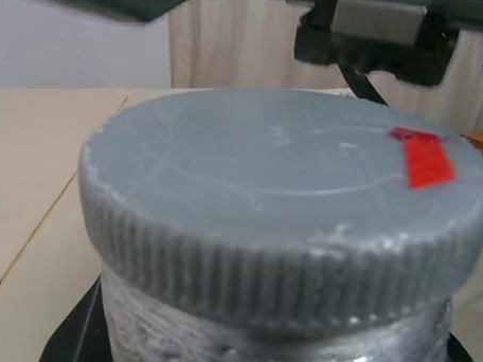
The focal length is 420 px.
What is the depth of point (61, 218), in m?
0.39
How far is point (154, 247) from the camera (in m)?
0.05
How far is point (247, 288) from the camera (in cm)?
5.1
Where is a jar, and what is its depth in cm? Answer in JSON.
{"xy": [282, 275], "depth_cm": 5.0}
